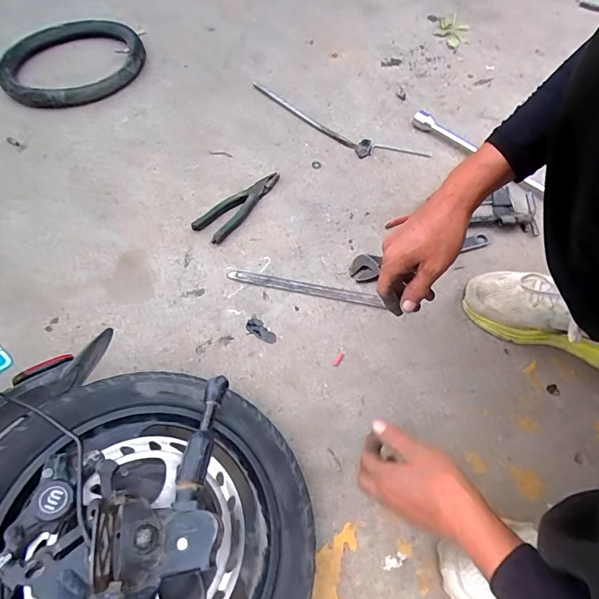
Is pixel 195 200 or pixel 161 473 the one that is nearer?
pixel 161 473

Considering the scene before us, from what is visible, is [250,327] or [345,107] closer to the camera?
[250,327]

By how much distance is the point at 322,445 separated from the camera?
0.53m

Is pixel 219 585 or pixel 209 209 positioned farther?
pixel 209 209

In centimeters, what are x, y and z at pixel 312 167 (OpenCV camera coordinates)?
(2.5, -25.9, 79.2)

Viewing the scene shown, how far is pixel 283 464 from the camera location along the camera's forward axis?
1.513 feet

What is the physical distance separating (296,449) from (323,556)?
123 mm

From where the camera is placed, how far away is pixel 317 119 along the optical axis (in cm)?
86.7

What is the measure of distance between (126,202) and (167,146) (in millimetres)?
157

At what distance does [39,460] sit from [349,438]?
35.1 centimetres

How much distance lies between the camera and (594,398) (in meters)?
0.56

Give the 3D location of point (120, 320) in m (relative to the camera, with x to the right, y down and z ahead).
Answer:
(-0.271, 0.032, 0.612)

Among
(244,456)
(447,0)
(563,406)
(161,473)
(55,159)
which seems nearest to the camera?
(161,473)

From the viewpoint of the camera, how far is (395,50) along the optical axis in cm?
101.4

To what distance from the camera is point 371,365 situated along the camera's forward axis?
0.59 meters

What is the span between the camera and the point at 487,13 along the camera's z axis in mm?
1117

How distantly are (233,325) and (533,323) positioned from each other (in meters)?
0.43

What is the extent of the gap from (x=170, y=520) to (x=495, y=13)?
1.41 metres

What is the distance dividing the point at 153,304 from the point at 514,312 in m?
0.53

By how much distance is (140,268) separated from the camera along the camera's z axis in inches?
26.02

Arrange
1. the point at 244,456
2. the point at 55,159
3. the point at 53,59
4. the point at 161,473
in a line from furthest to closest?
the point at 53,59 > the point at 55,159 > the point at 244,456 > the point at 161,473

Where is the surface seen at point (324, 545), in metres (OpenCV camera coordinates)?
(0.030, 0.291, 0.477)

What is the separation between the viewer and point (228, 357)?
59.2cm
